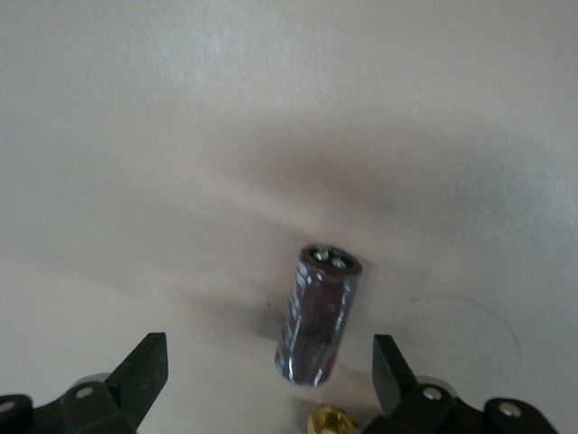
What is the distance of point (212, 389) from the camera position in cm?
20.8

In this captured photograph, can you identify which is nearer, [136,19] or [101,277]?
[136,19]

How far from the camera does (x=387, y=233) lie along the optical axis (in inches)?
6.71

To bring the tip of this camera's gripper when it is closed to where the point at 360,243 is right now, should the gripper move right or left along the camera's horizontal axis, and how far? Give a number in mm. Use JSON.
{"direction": "right", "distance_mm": 44}

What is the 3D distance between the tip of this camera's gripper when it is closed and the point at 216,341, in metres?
0.048

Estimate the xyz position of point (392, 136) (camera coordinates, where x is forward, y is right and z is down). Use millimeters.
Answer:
(158, 45, -38)

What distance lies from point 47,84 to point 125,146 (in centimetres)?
4.7

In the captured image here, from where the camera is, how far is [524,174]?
0.156 meters

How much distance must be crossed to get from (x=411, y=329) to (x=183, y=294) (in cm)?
12.4

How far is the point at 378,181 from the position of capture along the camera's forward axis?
164mm

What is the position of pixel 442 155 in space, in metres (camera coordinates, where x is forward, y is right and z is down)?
(0.157, 0.068, -0.029)

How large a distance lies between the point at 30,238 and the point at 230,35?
155mm

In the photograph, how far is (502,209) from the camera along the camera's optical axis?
161mm

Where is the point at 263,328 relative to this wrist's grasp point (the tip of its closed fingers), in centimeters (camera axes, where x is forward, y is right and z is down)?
(2.9, -0.5, -0.3)

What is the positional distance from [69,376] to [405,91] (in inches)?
9.95

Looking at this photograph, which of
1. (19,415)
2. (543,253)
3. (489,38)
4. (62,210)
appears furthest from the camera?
(62,210)

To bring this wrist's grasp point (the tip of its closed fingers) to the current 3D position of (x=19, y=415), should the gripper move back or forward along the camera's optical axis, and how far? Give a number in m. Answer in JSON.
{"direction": "back", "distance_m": 0.069}

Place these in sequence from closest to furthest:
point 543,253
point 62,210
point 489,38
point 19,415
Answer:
point 19,415
point 489,38
point 543,253
point 62,210

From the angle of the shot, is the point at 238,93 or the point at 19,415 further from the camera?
the point at 238,93

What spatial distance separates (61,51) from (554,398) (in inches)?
11.91

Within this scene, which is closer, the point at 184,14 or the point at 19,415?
the point at 19,415

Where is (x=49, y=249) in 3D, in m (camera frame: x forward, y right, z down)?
(0.194, -0.136, 0.016)

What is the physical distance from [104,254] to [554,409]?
0.257 meters

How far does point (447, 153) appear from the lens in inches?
6.18

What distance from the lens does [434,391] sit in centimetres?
10.4

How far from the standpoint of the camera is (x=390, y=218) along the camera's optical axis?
168 mm

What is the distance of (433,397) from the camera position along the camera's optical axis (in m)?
0.102
